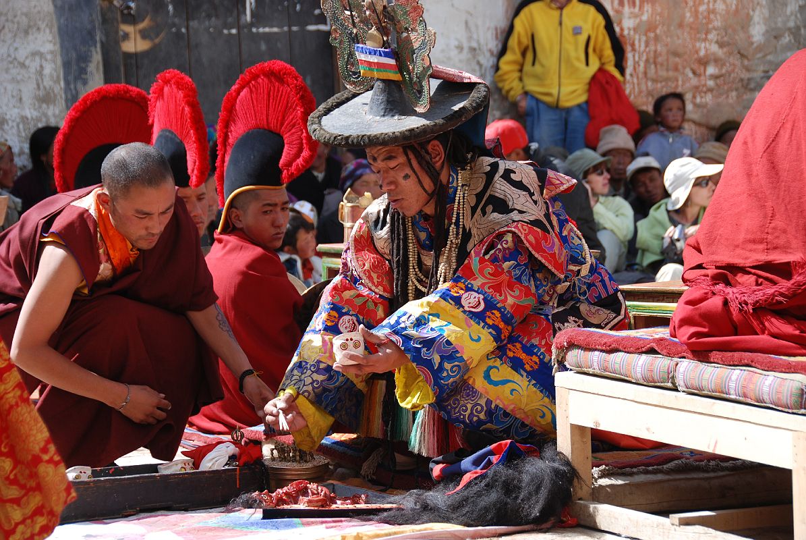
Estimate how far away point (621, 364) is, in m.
5.684
